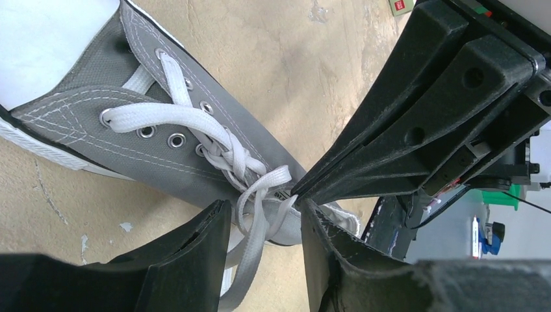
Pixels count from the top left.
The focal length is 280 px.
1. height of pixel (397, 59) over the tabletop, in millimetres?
130 millimetres
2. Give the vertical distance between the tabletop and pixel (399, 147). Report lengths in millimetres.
128 millimetres
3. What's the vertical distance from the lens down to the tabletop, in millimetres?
184 millimetres
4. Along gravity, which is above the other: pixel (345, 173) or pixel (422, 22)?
Pixel (422, 22)
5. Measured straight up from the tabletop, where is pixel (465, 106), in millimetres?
157 millimetres
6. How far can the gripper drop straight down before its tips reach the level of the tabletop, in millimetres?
71 millimetres
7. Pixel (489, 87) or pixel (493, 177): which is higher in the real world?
Pixel (489, 87)
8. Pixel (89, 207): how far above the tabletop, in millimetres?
0 millimetres
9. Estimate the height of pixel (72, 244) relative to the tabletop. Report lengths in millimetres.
0 millimetres
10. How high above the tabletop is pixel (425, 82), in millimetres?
139 millimetres
